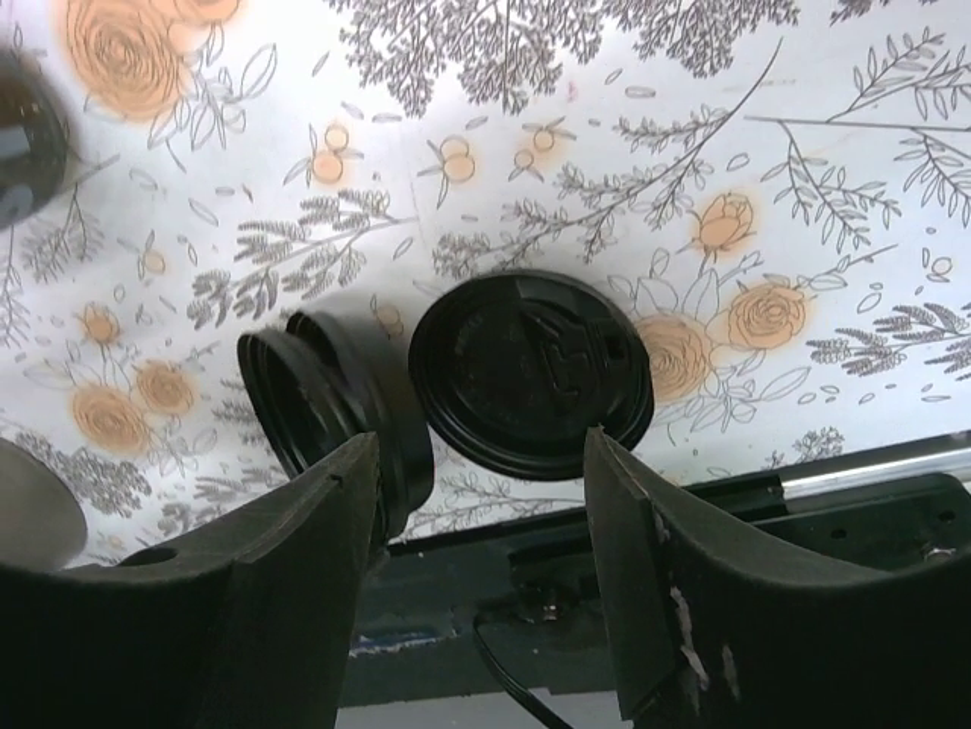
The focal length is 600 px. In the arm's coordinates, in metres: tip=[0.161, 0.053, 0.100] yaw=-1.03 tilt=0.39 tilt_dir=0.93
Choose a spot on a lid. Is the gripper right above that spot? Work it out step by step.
Lid: at (524, 360)
Spot straight below the gripper: (517, 313)
Offset right in the image: about 0.002 m
Offset up in the image: about -0.020 m
Image right, in the arm's axes = (cos(yaw), sin(yaw)) = (cos(-1.03), sin(-1.03)) = (0.515, -0.857)
Image up, in the arm's axes = (-sin(yaw), cos(yaw)) = (0.857, 0.515)
Move = offset right * image right + offset up * image up = 0.002 * (0.515, -0.857) + (-0.020) * (0.857, 0.515) = (-0.016, -0.012) m
Target = tip + move = (0.161, 0.053) + (-0.016, -0.012) = (0.145, 0.041) m
Distance to move = sqrt((-0.016)^2 + (-0.012)^2) = 0.02000 m
Lined up (within 0.02 m)? 0.02000 >= 0.02, so no
